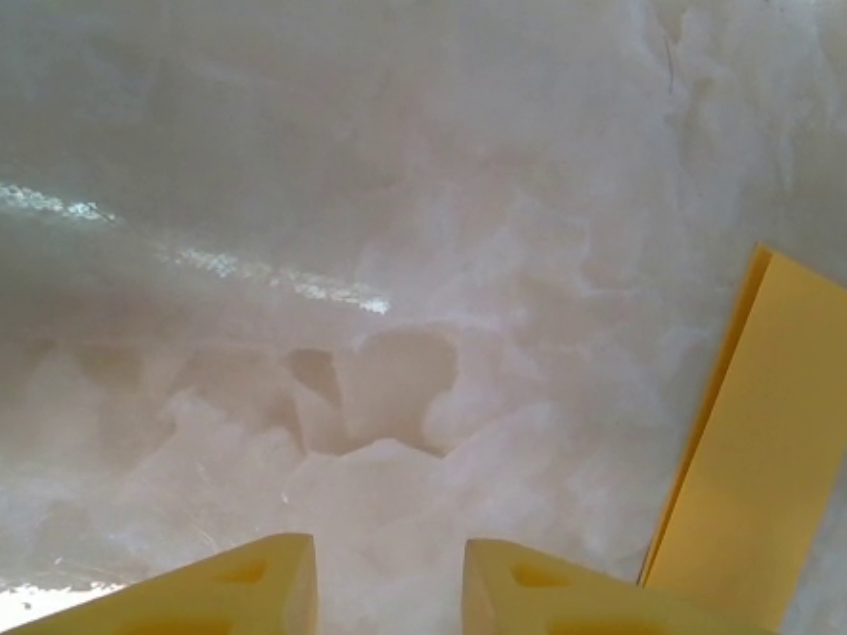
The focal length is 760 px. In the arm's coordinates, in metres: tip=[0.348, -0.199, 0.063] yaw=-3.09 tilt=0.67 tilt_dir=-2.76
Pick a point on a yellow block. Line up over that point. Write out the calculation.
Yellow block: pixel (790, 385)
Going straight down, the gripper lands at: (223, 435)
Gap right in the image ≈ 0.193 m
Gap up in the image ≈ -0.031 m (as if seen from straight overhead; perspective puts the point's pixel above the landing spot)
Image right, in the arm's axes = (cos(yaw), sin(yaw)) = (cos(-3.09), sin(-3.09)) = (-0.999, -0.052)
Image up, in the arm's axes = (-sin(yaw), cos(yaw)) = (0.052, -0.999)
Move = gap right × image right + gap up × image up = 0.193 × (-0.999, -0.052) + (-0.031) × (0.052, -0.999) = (-0.194, 0.021) m
New position = tip + move = (0.348, -0.199) + (-0.194, 0.021) = (0.154, -0.178) m
Length of the move = √((-0.194)² + 0.021²) = 0.195 m
Lined up to begin with (within 0.02 m)? 0.195 ≥ 0.02, so no
